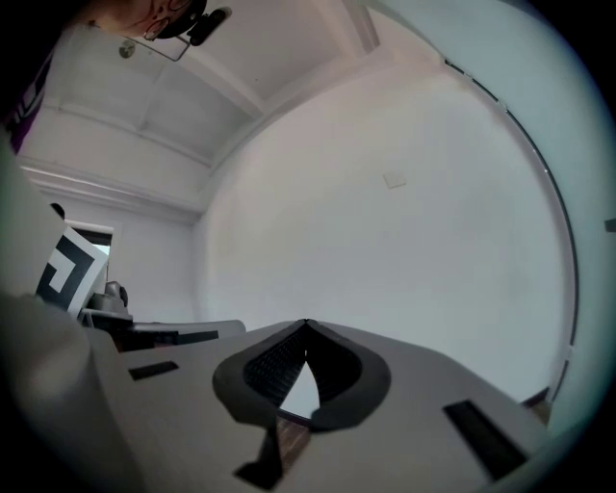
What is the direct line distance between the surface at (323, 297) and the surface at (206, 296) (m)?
1.308 metres.
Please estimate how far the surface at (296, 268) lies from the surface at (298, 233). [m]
0.195 metres.
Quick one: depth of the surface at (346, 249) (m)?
0.677 metres.
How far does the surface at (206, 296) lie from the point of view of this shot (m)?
1.302 metres.
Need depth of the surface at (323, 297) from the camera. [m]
0.702 metres.
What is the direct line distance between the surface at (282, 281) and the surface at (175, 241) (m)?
1.698 metres.
